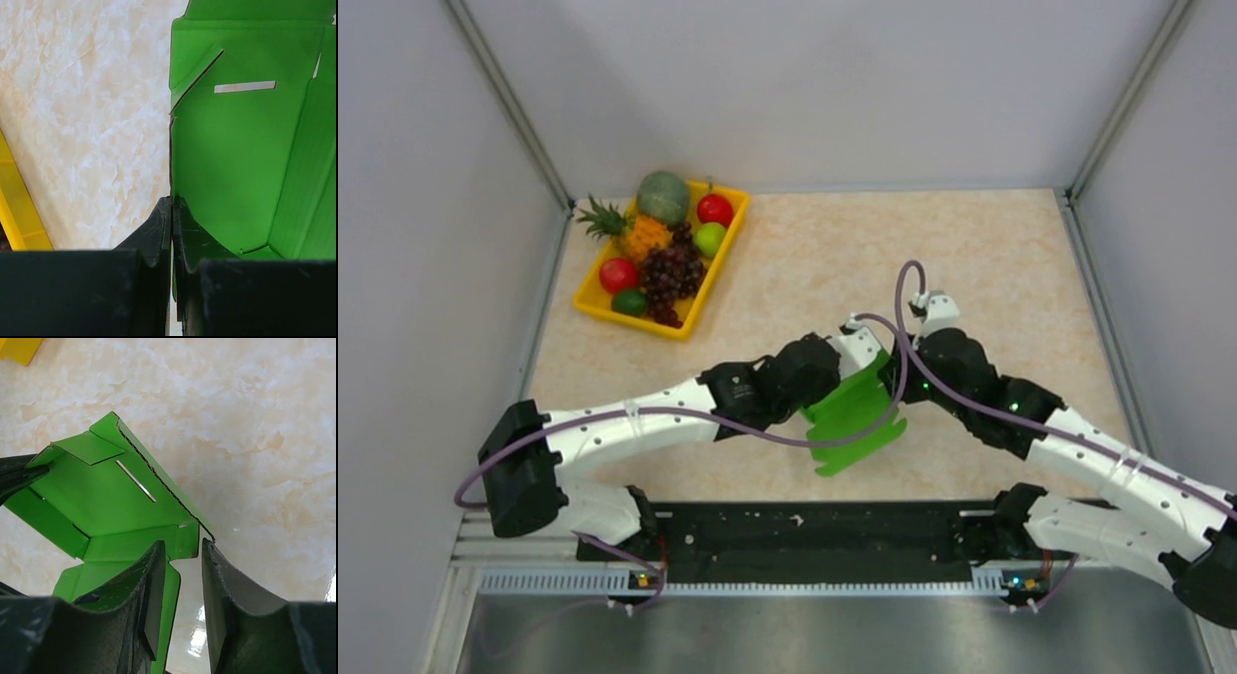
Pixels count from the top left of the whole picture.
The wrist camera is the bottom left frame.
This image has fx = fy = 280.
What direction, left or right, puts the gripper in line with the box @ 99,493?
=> That's left.
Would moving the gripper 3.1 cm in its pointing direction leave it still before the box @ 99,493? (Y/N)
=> Y
